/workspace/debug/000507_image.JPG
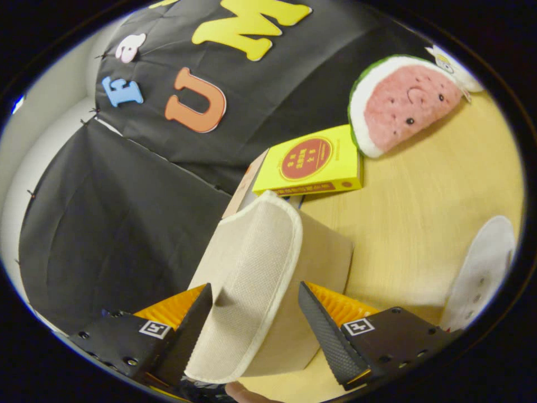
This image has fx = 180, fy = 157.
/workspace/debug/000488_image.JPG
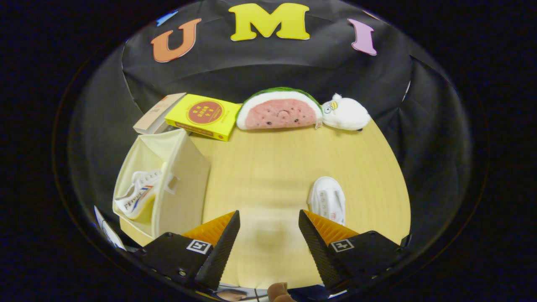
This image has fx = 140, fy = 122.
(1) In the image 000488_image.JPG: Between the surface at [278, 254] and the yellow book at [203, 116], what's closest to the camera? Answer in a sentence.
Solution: The surface at [278, 254] is closer to the camera.
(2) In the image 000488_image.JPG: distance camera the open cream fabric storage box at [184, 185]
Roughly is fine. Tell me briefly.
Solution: Approximately 24 cm.
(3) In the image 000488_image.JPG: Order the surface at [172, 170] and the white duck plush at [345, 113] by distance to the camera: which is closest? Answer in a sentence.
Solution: The surface at [172, 170] sits closer.
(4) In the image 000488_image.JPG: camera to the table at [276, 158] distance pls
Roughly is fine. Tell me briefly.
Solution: Around 40 cm.
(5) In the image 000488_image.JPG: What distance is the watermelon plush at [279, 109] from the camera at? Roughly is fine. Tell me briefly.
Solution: Approximately 40 cm.
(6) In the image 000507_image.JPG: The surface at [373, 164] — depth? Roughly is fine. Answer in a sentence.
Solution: The depth is 32 cm.
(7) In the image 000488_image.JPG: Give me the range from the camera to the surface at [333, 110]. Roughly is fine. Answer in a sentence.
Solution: It's roughly 44 cm from the lens.
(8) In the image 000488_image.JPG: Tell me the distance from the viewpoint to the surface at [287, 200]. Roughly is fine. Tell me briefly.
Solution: 32 cm.
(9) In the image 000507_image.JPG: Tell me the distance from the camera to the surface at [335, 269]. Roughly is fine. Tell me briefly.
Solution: 20 cm from the camera.
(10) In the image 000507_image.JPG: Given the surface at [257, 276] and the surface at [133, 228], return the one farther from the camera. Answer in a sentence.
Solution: The surface at [133, 228] is farther.
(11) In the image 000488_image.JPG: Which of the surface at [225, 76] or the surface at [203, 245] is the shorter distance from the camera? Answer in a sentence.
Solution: The surface at [203, 245] is in front.
